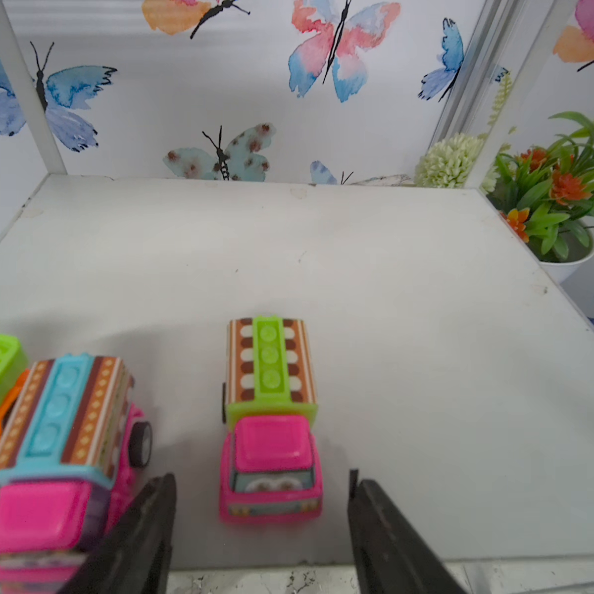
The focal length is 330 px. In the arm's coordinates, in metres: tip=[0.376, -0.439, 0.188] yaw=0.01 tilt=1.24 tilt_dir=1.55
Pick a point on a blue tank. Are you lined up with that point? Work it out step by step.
Blue tank: at (67, 452)
Where the gripper would land if lowered straight down: (259, 491)
Gap right in the picture ~ -0.046 m
Gap up in the picture ~ -0.001 m
Picture right, in the arm's axes = (cos(yaw), sin(yaw)) = (cos(0.01), sin(0.01)) = (1.000, 0.010)
Picture up, in the arm's axes = (-sin(yaw), cos(yaw)) = (-0.010, 1.000)
Move = gap right * picture right + gap up * picture up = -0.046 * (1.000, 0.010) + (-0.001) * (-0.010, 1.000) = (-0.046, -0.001) m
New position = tip + move = (0.376, -0.439) + (-0.046, -0.001) = (0.330, -0.440) m
Length of the move = sqrt((-0.046)**2 + (-0.001)**2) = 0.046 m
Lined up (within 0.02 m)? 0.046 >= 0.02, so no
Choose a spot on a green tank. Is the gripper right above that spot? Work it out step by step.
Green tank: at (271, 359)
Where the gripper would land if lowered straight down: (259, 491)
Gap right in the picture ~ 0.001 m
Gap up in the picture ~ 0.025 m
Picture right, in the arm's axes = (cos(yaw), sin(yaw)) = (cos(0.01), sin(0.01)) = (1.000, 0.010)
Picture up, in the arm's axes = (-sin(yaw), cos(yaw)) = (-0.010, 1.000)
Move = gap right * picture right + gap up * picture up = 0.001 * (1.000, 0.010) + 0.025 * (-0.010, 1.000) = (0.001, 0.025) m
New position = tip + move = (0.376, -0.439) + (0.001, 0.025) = (0.377, -0.414) m
Length of the move = sqrt(0.001**2 + 0.025**2) = 0.025 m
Lined up (within 0.02 m)? 0.025 >= 0.02, so no
